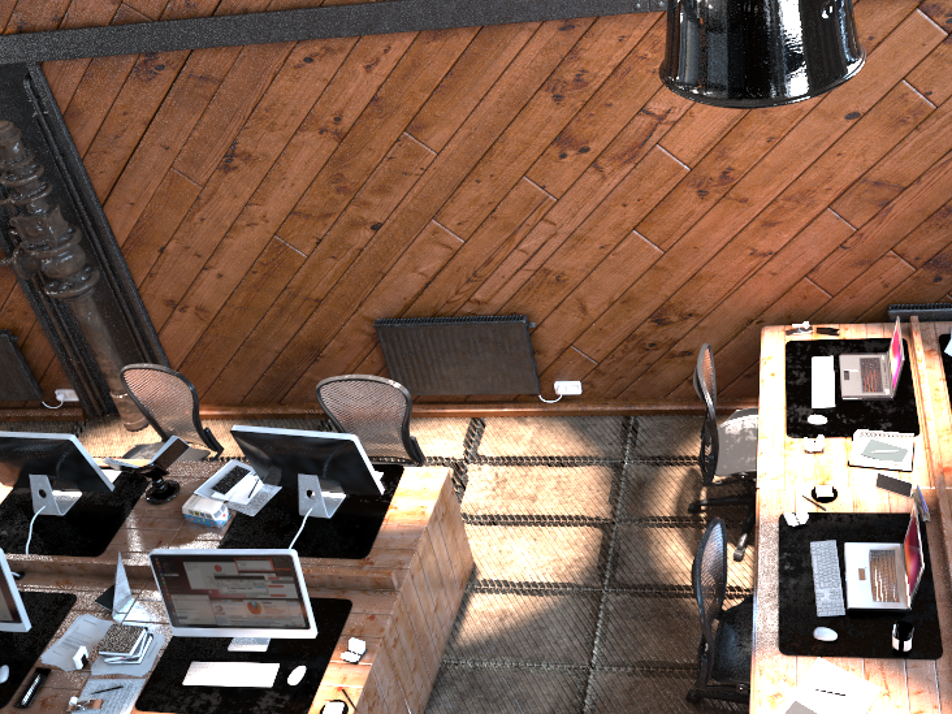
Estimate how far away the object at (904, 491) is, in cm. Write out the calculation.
Edges: (877, 474), (930, 513)
Actual size ~ 31.6 cm
Size in pixels = sqrt((930 - 877)**2 + (513 - 474)**2) = 66 px
Focal length ~ 1150 px
Depth = focal length * actual size / size in pixels = 1150 * 31.6 / 66 = 550.6 cm
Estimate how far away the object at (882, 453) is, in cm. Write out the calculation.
Edges: (851, 448), (913, 455)
Actual size ~ 31.6 cm
Size in pixels = sqrt((913 - 851)**2 + (455 - 448)**2) = 62 px
Depth = focal length * actual size / size in pixels = 1150 * 31.6 / 62 = 586.1 cm
